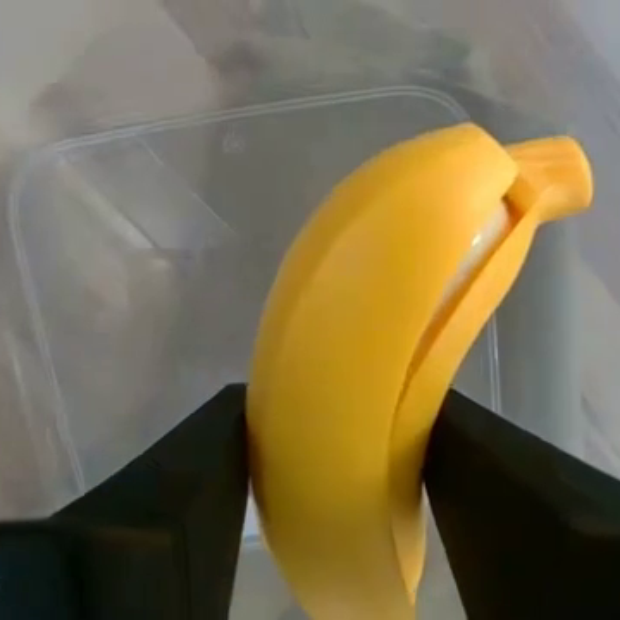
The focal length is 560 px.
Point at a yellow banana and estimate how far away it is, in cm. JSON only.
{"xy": [374, 317], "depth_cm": 8.1}
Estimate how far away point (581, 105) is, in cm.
14.0
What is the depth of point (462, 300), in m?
0.084
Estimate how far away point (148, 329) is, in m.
0.156
